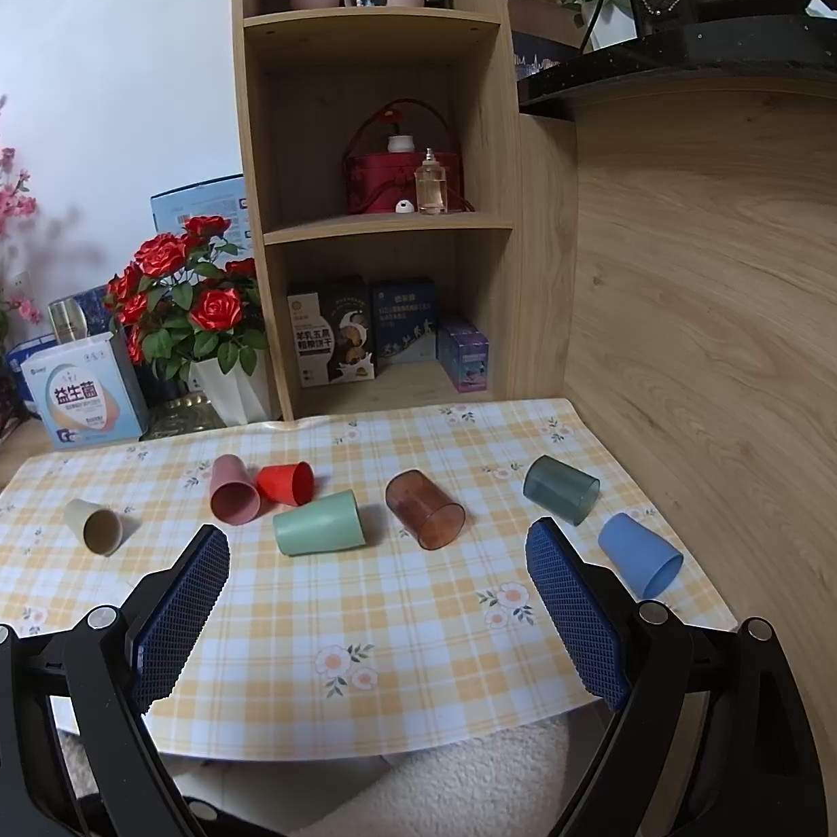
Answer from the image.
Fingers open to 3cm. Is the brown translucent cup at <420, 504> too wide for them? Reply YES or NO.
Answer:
YES
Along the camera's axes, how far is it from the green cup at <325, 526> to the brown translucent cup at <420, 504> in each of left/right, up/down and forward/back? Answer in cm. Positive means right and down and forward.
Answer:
[+11.2, -2.4, +1.2]
